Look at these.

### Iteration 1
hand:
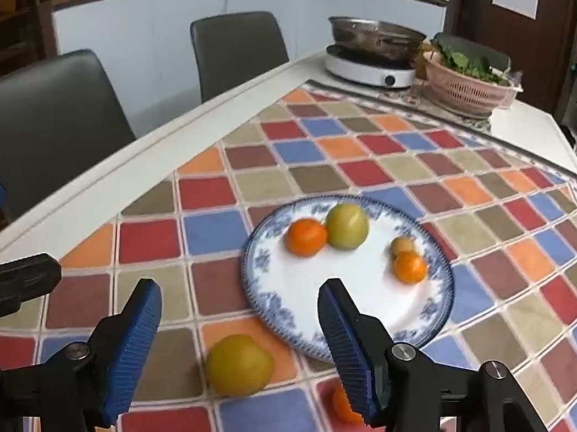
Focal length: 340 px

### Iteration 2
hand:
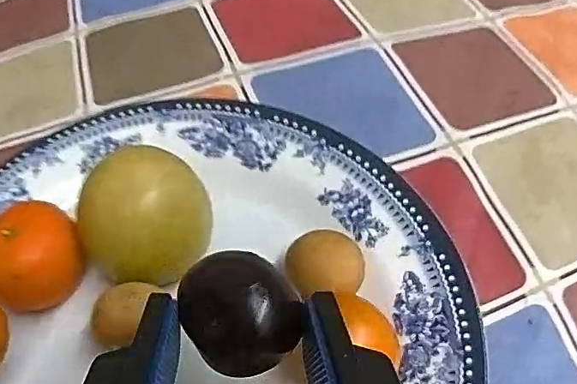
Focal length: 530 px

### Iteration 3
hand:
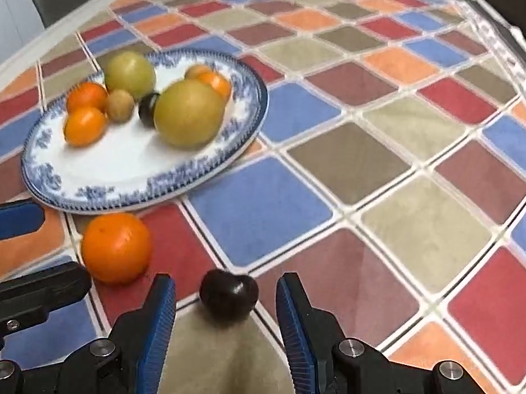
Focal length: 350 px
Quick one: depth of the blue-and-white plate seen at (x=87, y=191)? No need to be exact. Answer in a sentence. The camera is 9 inches from the blue-and-white plate seen at (x=87, y=191).
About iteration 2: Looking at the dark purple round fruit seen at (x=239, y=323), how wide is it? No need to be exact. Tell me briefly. Somewhere near 1 inch.
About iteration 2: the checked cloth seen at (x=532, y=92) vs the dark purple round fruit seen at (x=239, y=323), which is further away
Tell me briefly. Farther: the checked cloth
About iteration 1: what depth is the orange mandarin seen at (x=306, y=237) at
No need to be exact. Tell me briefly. Approximately 13 inches.
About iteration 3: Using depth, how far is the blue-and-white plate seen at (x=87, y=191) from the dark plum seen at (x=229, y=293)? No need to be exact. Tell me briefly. Somewhere around 5 inches.
